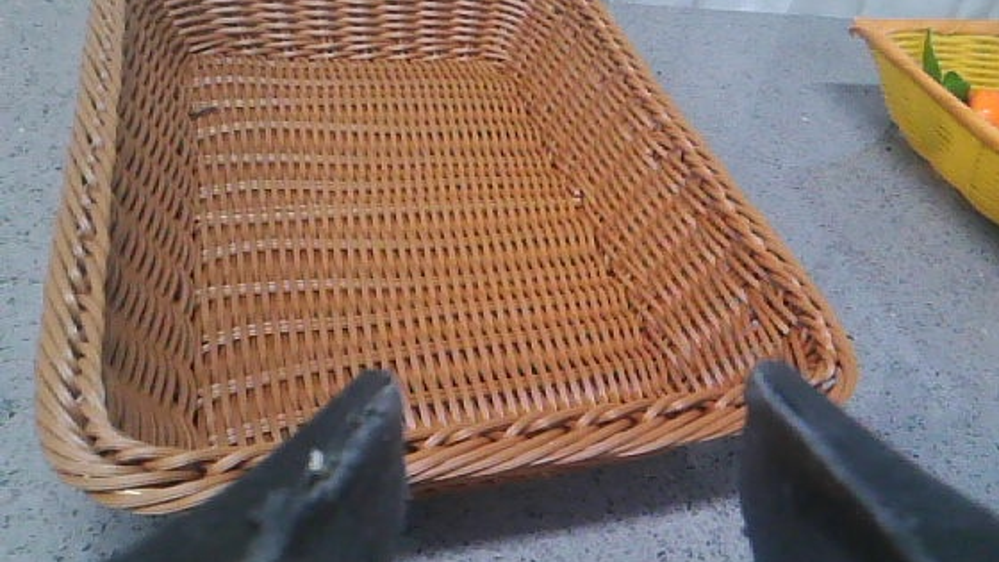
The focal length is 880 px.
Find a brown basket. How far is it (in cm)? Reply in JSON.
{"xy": [359, 152], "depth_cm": 40.9}
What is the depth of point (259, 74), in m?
0.439
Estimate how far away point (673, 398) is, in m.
0.258
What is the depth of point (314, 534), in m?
0.073
